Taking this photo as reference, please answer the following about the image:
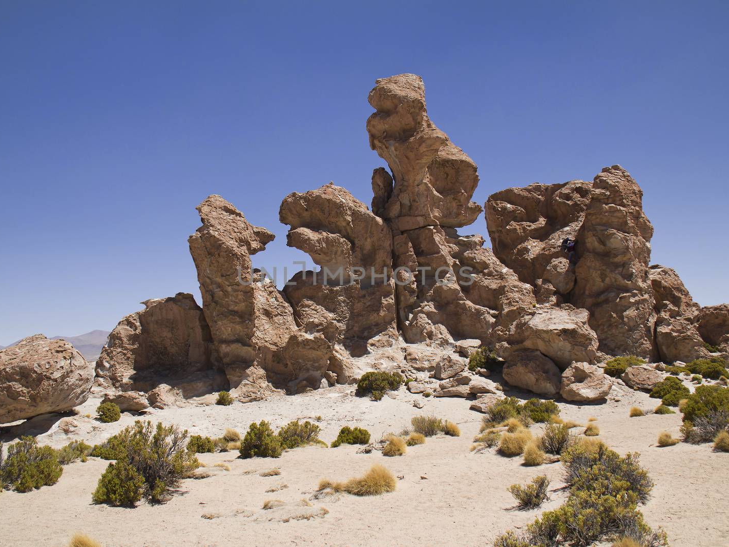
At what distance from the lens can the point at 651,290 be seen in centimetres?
2473

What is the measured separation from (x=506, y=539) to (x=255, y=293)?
48.6 ft

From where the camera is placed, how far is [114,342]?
18838mm

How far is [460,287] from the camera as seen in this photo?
26495mm

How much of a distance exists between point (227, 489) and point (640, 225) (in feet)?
83.3

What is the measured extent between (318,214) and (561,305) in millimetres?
12073

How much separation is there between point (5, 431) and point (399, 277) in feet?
55.7

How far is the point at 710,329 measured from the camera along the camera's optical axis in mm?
25107

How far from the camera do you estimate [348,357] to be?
70.8 ft

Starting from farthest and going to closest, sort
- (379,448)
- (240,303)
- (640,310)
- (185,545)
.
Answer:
(640,310) > (240,303) > (379,448) > (185,545)

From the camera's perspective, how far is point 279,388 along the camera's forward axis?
1937 cm

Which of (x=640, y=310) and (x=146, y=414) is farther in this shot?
(x=640, y=310)

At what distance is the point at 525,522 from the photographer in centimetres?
745

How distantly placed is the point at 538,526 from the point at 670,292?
23951 millimetres

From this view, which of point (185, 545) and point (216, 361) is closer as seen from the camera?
point (185, 545)

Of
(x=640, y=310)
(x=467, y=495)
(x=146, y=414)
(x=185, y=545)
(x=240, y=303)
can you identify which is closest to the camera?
(x=185, y=545)

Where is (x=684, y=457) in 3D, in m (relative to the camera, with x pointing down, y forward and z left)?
(3.56, 9.58, -6.19)

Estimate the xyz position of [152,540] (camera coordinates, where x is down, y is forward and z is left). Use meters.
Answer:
(4.02, 7.28, 3.19)

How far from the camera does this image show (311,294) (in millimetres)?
21953

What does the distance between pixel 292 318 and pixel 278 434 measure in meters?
7.49

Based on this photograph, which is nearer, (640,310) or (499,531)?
(499,531)

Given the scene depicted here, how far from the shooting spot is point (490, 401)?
1701 cm

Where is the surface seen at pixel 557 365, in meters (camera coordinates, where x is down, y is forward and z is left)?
(3.55, 18.95, -7.42)
